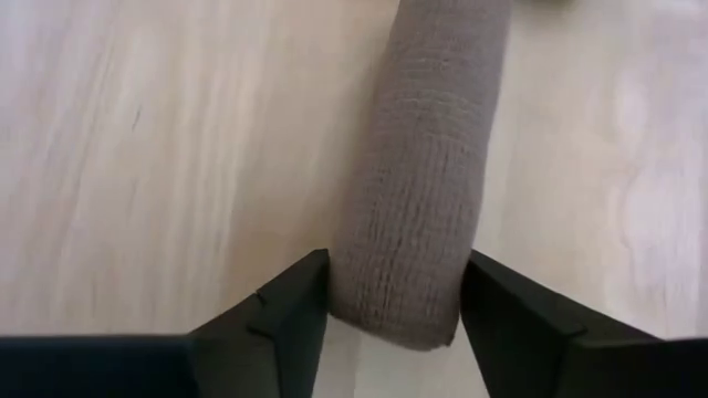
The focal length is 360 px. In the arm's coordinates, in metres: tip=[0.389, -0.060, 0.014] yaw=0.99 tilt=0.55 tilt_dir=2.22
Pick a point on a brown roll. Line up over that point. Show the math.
Brown roll: at (415, 176)
Going straight down, the gripper lands at: (391, 263)
Error right in the image ~ 0.000 m
Error up in the image ~ 0.023 m
Image right, in the arm's axes = (cos(yaw), sin(yaw)) = (cos(0.99), sin(0.99)) = (0.549, 0.836)
Image up, in the arm's axes = (-sin(yaw), cos(yaw)) = (-0.836, 0.549)
Move = error right * image right + error up * image up = 0.000 * (0.549, 0.836) + 0.023 * (-0.836, 0.549) = (-0.019, 0.013) m
New position = tip + move = (0.389, -0.060) + (-0.019, 0.013) = (0.370, -0.047) m
Length of the move = sqrt((-0.019)**2 + 0.013**2) = 0.023 m
Lined up to begin with (within 0.02 m)? 0.023 >= 0.02, so no
